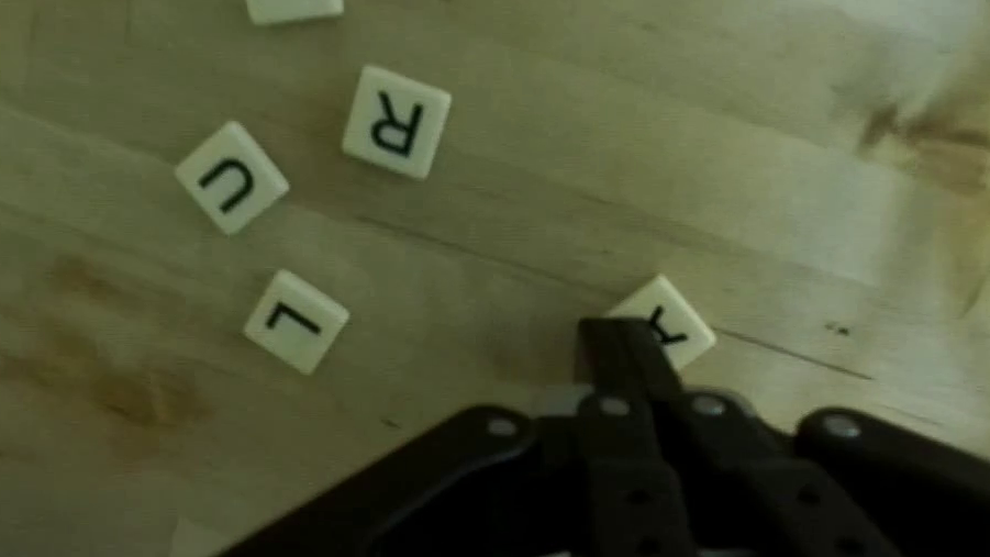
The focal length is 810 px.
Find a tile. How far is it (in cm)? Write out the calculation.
Pixel: (397, 121)
Opposite edges: (352, 108), (440, 137)
Size in pixels = sqrt((440 - 352)**2 + (137 - 108)**2) = 93 px
Actual size ~ 1.9 cm
Depth = focal length * actual size / size in pixels = 810 * 1.9 / 93 = 16.5 cm
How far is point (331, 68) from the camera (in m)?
0.165
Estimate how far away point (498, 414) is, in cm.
12.1
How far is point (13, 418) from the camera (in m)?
0.209
